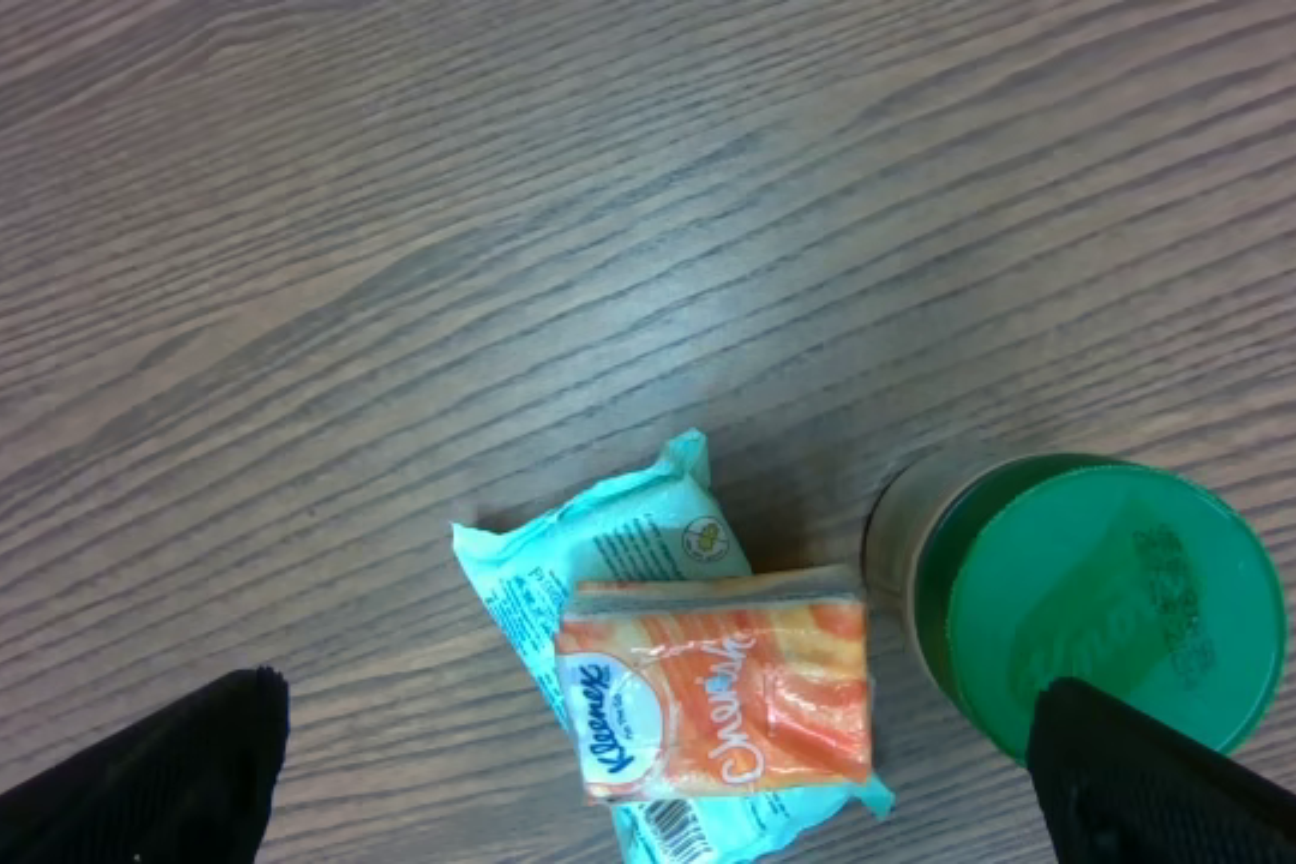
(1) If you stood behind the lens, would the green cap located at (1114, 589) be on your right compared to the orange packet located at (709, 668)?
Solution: yes
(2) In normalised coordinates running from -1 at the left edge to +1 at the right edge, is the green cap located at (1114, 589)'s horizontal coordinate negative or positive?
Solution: positive
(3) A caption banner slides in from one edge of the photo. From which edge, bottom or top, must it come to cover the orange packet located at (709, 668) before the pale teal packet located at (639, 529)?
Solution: bottom
